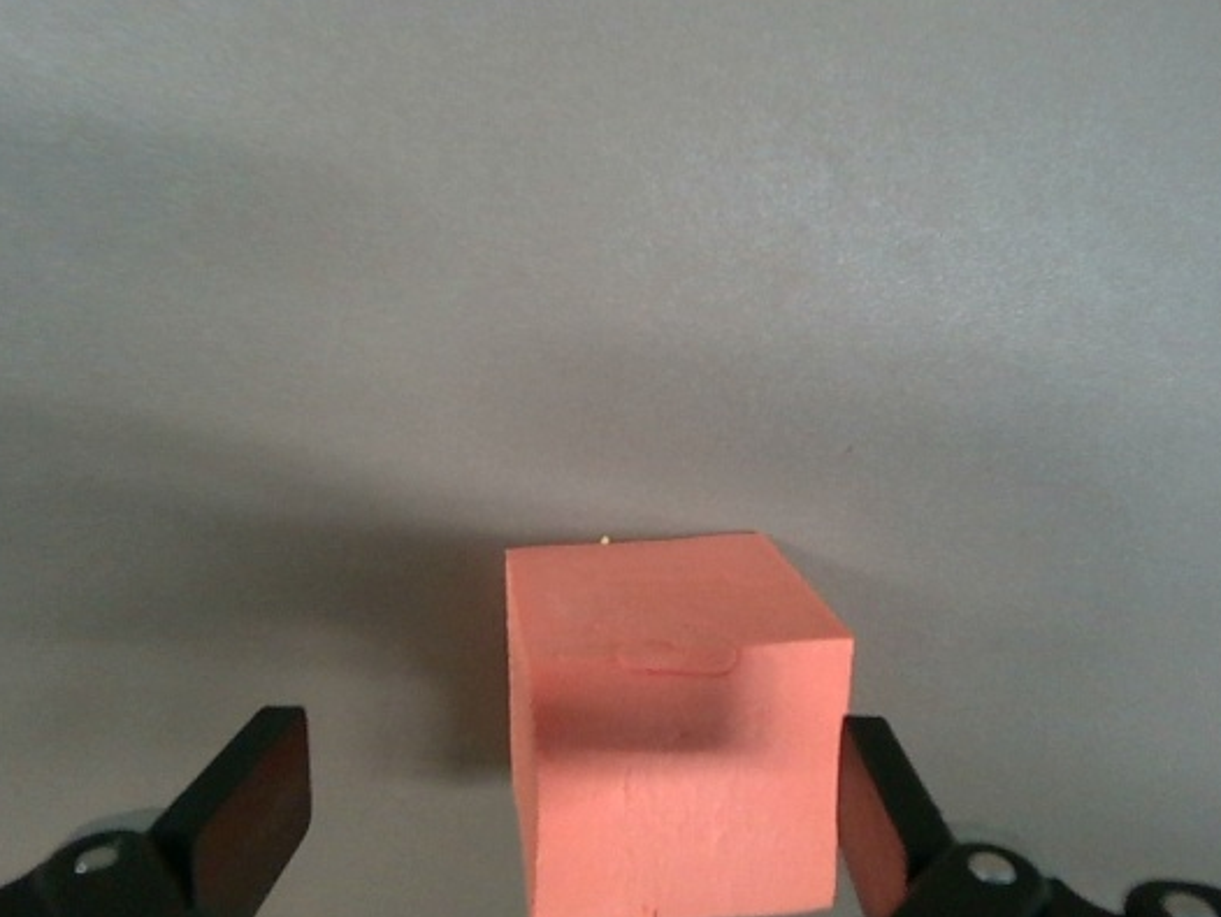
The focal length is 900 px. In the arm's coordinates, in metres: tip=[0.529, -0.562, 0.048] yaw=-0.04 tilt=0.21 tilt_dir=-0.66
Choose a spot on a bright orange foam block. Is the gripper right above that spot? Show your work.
Bright orange foam block: at (678, 665)
Going straight down, the gripper lands at: (575, 765)
Error right in the picture ≈ 0.018 m
Error up in the picture ≈ 0.021 m
Picture right, in the arm's axes = (cos(yaw), sin(yaw)) = (cos(-0.04), sin(-0.04)) = (0.999, -0.040)
Picture up, in the arm's axes = (-sin(yaw), cos(yaw)) = (0.040, 0.999)
Move = error right × picture right + error up × picture up = 0.018 × (0.999, -0.040) + 0.021 × (0.040, 0.999) = (0.019, 0.020) m
Target = tip + move = (0.529, -0.562) + (0.019, 0.020) = (0.548, -0.542) m
Length of the move = √(0.019² + 0.020²) = 0.028 m
Lined up (within 0.02 m)? 0.028 ≥ 0.02, so no
